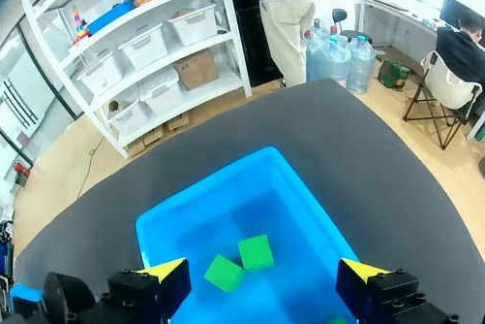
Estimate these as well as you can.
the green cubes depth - 19cm
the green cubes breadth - 3cm
